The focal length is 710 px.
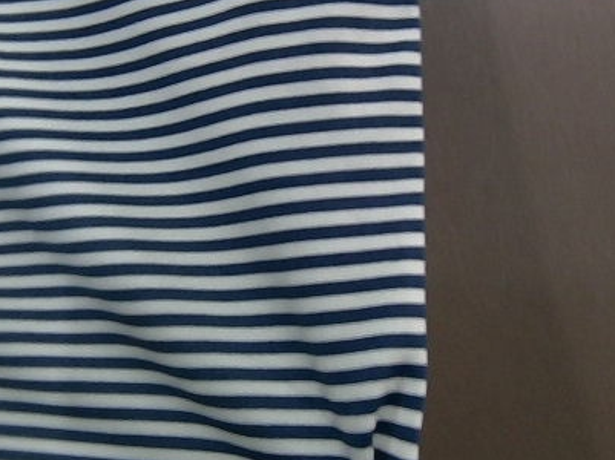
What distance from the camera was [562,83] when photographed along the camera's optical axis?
0.18 meters

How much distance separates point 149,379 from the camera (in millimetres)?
179

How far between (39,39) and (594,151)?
0.15 metres

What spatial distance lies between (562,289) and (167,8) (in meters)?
0.13

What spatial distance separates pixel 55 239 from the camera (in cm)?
18.6

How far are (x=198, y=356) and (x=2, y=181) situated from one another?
7.2cm

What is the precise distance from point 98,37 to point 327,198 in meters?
0.08

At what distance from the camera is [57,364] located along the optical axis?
0.604 feet

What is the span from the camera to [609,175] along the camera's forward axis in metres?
0.18

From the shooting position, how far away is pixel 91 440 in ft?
0.60

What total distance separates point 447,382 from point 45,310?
4.13 inches

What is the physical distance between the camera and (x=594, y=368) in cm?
17.6

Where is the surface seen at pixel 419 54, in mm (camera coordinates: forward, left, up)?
(182, -29, 46)

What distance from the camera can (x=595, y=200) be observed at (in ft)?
0.58

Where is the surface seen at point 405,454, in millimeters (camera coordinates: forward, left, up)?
(160, -22, -50)

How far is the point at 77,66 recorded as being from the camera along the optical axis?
19.9cm

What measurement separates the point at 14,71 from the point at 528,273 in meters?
0.15

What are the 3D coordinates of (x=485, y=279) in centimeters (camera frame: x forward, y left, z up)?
(18.2, -4.6, -1.3)
